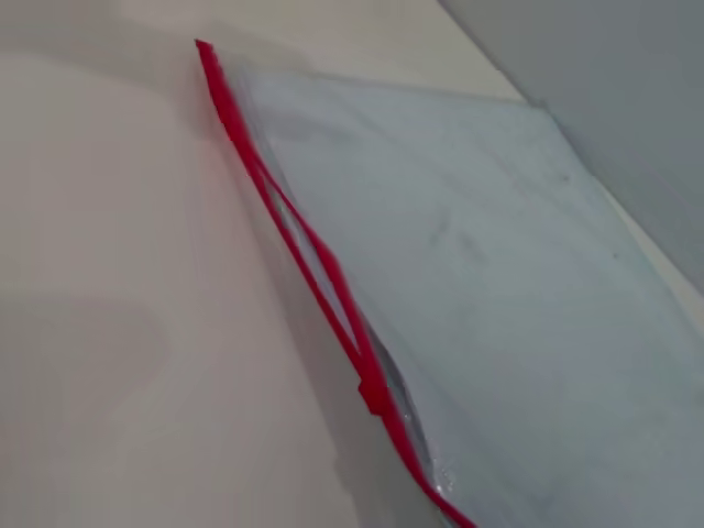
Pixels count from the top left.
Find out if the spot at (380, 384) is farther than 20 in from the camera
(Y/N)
N
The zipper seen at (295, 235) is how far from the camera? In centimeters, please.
Looks like 27.3 cm.
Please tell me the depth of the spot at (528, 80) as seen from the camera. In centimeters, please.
Maybe 42.5 cm.
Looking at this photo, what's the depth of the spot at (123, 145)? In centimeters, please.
Approximately 27.0 cm.
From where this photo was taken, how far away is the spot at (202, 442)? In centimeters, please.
20.7 cm from the camera.
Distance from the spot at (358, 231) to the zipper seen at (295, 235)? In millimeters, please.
Straight line: 30 mm.
